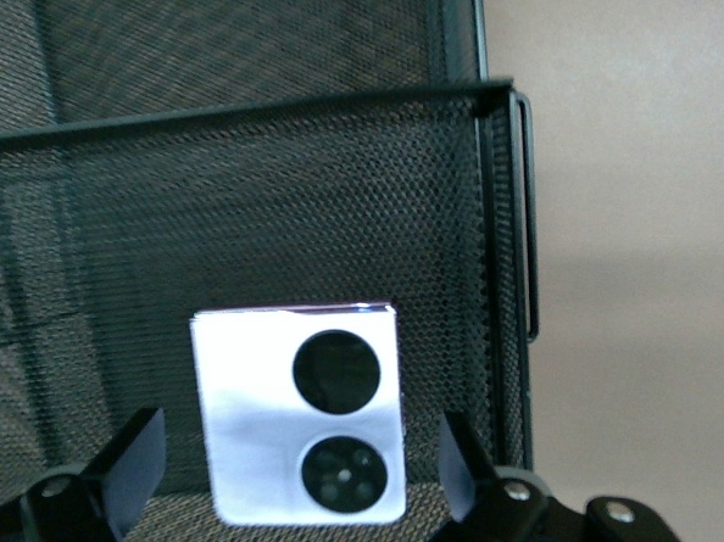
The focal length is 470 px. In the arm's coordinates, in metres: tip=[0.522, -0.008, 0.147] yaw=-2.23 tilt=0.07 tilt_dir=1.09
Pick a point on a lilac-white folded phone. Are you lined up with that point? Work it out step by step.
Lilac-white folded phone: pixel (299, 425)
Where the gripper would land: (308, 412)
Gap right in the image ~ -0.004 m
Gap up in the image ~ -0.006 m
Image right, in the arm's axes = (cos(yaw), sin(yaw)) = (cos(-2.23), sin(-2.23)) = (-0.612, -0.790)
Image up, in the arm's axes = (-sin(yaw), cos(yaw)) = (0.790, -0.612)
Move = gap right * image right + gap up * image up = -0.004 * (-0.612, -0.790) + (-0.006) * (0.790, -0.612) = (-0.002, 0.007) m
Goal = tip + move = (0.522, -0.008) + (-0.002, 0.007) = (0.520, -0.001) m
Length of the move = sqrt((-0.002)**2 + 0.007**2) = 0.007 m
Lined up (within 0.02 m)? 0.007 < 0.02, so yes
